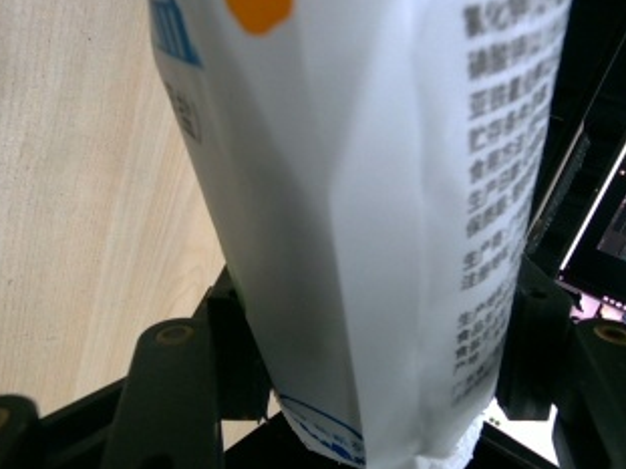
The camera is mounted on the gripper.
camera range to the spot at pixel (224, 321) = 8.1cm
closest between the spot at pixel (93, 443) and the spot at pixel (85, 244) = the spot at pixel (93, 443)
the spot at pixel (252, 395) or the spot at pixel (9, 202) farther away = the spot at pixel (9, 202)
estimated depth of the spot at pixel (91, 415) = 6.9cm
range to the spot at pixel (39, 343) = 21.1cm
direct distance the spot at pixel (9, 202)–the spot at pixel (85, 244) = 4.1cm
